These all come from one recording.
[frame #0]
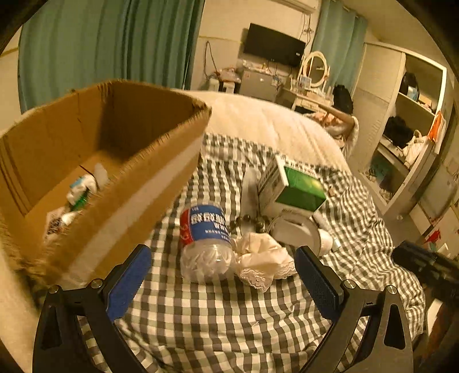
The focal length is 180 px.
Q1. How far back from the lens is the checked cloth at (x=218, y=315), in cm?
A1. 15.8 cm or so.

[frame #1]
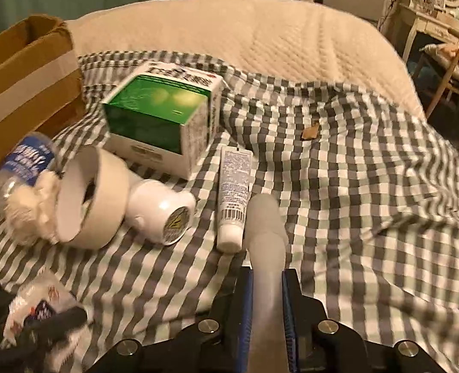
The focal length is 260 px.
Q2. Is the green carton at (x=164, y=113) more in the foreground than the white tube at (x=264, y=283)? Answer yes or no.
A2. no

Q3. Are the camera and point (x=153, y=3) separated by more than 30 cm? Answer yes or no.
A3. yes

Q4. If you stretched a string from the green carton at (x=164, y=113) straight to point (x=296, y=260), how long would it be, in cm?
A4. Around 15.4 cm.

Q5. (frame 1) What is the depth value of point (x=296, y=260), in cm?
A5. Depth: 18.6 cm.

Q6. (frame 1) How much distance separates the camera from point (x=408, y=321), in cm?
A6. That's 13.5 cm.

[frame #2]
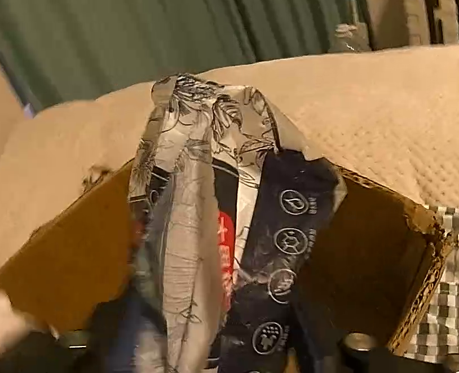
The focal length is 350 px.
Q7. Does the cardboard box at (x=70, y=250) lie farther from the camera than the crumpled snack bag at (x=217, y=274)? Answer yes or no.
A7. yes

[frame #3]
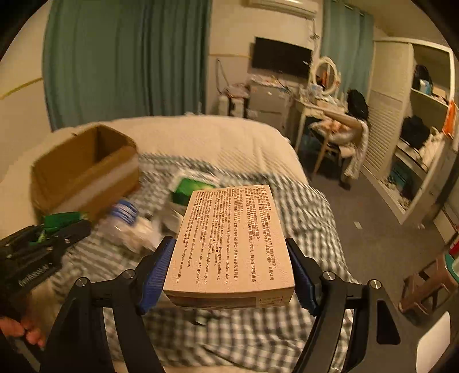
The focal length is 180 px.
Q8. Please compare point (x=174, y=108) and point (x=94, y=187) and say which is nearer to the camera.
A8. Point (x=94, y=187) is nearer.

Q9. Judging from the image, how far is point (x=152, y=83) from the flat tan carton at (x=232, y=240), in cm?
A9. Roughly 257.9 cm.

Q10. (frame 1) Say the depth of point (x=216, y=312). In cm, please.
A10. Close to 8.6 cm.

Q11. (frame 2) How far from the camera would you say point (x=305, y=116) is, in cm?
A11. Around 39.9 cm.

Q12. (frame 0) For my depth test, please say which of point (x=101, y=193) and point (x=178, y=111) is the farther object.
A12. Point (x=178, y=111) sits farther back.

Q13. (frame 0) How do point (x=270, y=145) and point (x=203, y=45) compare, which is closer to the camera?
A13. Point (x=270, y=145).

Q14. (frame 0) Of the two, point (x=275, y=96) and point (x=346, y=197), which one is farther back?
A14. Point (x=275, y=96).

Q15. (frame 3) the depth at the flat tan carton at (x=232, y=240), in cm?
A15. 10.8 cm, roughly.

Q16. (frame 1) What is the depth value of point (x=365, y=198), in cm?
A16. It's 20.3 cm away.

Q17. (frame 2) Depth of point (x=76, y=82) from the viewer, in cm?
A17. It's roughly 111.5 cm from the lens.

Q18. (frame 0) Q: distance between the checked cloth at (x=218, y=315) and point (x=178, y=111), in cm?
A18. That's roughly 27.7 cm.

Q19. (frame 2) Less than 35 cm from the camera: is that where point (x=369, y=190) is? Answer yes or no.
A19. yes

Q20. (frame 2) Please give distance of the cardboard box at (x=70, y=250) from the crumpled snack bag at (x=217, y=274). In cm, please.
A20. Around 17.6 cm, point to point.

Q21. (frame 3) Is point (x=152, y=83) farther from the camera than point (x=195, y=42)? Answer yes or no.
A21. yes

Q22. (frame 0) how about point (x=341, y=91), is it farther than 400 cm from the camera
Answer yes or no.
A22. no

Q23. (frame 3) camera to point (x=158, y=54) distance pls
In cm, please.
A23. Estimated at 168.5 cm.

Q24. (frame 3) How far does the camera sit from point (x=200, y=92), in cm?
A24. Close to 203.6 cm.

